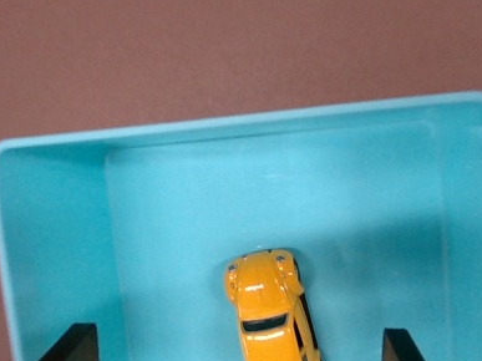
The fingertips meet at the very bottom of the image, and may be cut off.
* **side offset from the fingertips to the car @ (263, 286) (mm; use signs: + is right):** 5
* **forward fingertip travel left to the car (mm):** 130
